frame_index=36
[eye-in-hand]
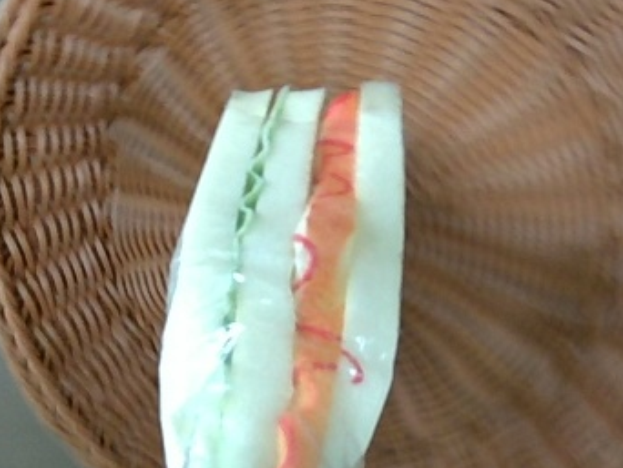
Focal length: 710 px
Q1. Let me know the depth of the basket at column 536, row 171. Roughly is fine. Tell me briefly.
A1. Somewhere near 28cm.

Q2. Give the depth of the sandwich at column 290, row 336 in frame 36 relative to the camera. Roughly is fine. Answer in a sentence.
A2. Its depth is about 14cm.

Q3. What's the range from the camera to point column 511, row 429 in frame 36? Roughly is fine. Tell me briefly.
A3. Somewhere near 29cm.

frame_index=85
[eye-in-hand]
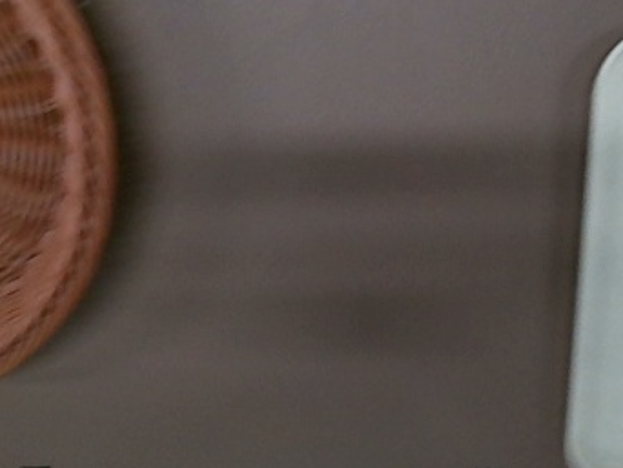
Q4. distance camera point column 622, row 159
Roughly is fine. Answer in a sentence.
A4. Point column 622, row 159 sits about 36cm away.

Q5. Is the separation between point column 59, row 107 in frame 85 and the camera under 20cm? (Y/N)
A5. N.

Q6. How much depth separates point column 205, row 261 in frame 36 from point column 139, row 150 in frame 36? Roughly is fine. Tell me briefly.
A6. Around 16cm deeper.

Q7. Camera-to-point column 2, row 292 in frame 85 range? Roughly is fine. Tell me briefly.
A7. Roughly 39cm.

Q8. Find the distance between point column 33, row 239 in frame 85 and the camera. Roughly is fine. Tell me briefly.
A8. Depth: 38cm.

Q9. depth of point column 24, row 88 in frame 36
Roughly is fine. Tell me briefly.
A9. Close to 28cm.

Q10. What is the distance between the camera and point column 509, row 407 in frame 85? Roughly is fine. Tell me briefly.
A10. About 41cm from the camera.

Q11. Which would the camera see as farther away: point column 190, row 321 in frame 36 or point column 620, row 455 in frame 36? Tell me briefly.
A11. Point column 620, row 455 in frame 36, I'd say.

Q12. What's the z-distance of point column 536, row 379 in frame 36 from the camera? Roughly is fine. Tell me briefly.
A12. Looks like 29cm.

